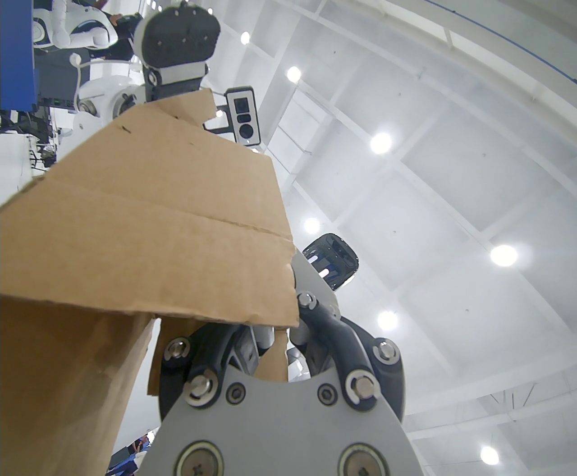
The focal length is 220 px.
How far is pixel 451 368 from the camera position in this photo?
4.573 meters

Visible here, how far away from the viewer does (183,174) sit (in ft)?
0.301

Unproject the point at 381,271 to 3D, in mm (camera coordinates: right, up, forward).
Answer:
(2547, -691, 5429)

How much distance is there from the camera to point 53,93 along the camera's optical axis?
352.2 cm

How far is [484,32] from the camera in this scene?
2.602m

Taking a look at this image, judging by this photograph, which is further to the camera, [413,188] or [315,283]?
[413,188]

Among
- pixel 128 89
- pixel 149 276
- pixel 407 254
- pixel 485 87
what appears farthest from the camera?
pixel 407 254

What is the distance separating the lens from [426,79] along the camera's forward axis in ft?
13.496

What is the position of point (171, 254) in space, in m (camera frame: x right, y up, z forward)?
(-0.034, -0.003, 0.067)

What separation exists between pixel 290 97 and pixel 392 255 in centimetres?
547.5

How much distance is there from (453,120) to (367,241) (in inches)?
121.41

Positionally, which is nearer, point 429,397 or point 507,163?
point 507,163

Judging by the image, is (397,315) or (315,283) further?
(397,315)

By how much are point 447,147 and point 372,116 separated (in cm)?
182.7

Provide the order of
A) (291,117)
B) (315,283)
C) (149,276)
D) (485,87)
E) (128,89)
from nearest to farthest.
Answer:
(149,276)
(315,283)
(128,89)
(485,87)
(291,117)

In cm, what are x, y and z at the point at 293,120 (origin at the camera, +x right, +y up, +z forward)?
(40.3, 378.0, 653.1)

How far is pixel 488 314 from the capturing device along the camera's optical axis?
408.3cm

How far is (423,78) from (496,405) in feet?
24.074

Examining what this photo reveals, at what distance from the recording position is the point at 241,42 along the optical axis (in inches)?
239.68

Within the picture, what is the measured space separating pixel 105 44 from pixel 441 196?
5.642m

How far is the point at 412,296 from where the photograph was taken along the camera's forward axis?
196.51 inches

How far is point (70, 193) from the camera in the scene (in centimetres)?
6.4
